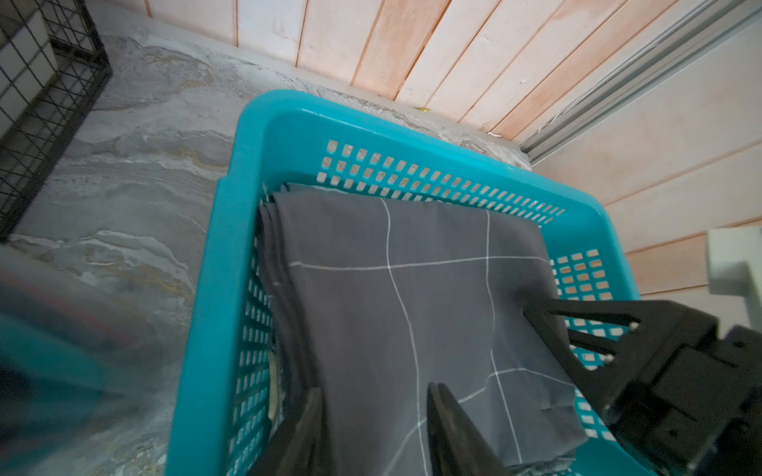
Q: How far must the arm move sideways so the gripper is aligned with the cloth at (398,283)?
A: right by 1.4 centimetres
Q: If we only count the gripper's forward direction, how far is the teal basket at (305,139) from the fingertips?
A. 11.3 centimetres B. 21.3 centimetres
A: A
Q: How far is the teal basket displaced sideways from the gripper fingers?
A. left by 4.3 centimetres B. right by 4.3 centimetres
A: A
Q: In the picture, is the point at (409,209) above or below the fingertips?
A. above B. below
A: A
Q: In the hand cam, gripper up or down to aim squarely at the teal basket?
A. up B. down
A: A
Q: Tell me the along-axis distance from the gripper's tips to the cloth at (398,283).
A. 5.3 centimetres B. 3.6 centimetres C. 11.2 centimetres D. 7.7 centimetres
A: D
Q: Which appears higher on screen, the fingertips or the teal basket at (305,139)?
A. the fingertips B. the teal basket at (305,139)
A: B
